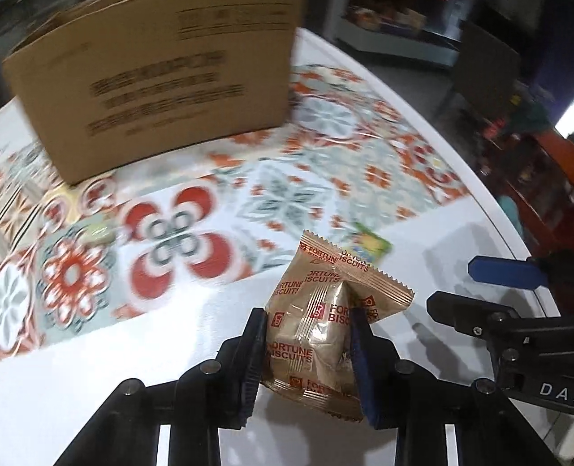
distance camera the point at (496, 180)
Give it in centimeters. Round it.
45cm
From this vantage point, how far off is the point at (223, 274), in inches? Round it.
7in
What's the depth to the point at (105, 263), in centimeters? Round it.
17cm
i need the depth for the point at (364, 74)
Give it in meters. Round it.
0.36m
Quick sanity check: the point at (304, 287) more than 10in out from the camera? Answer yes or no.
no
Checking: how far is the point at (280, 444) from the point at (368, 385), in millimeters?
99mm
